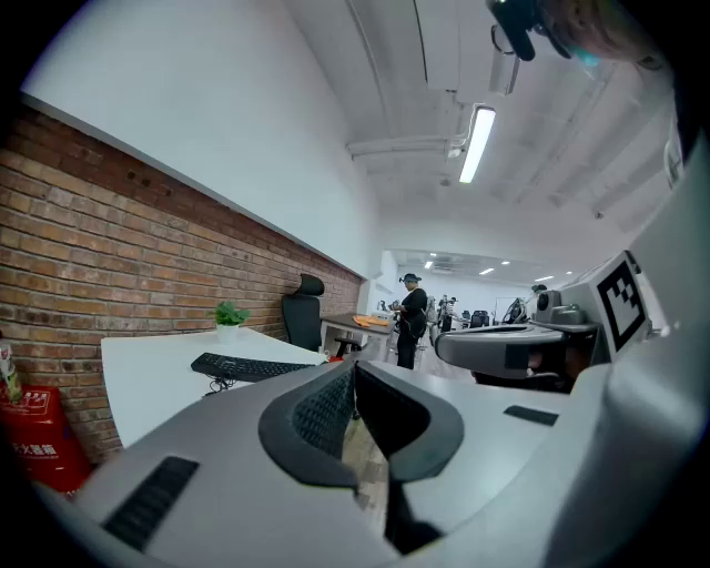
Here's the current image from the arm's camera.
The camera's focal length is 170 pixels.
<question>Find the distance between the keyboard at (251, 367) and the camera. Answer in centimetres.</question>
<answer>~49.5 centimetres</answer>
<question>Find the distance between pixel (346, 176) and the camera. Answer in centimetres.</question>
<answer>~180.3 centimetres</answer>
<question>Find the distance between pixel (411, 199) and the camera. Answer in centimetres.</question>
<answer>~306.5 centimetres</answer>
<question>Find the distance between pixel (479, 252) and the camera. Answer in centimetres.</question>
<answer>~277.4 centimetres</answer>
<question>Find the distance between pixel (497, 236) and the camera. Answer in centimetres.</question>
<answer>~264.4 centimetres</answer>
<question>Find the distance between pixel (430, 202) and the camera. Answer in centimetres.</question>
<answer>~302.0 centimetres</answer>
